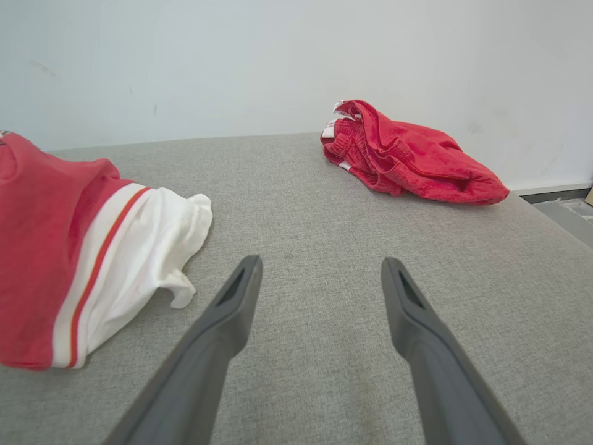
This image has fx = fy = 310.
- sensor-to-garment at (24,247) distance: 14.5 cm
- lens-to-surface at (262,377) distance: 16.2 cm
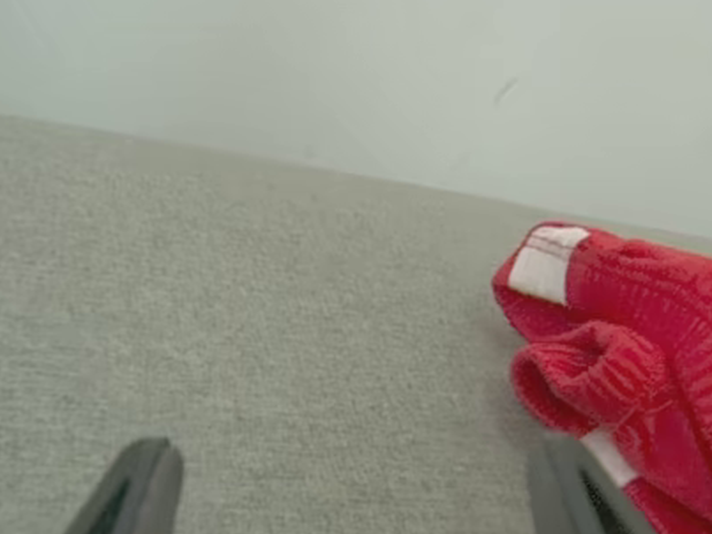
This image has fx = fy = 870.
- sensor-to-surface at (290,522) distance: 18.2 cm
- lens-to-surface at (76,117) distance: 54.4 cm
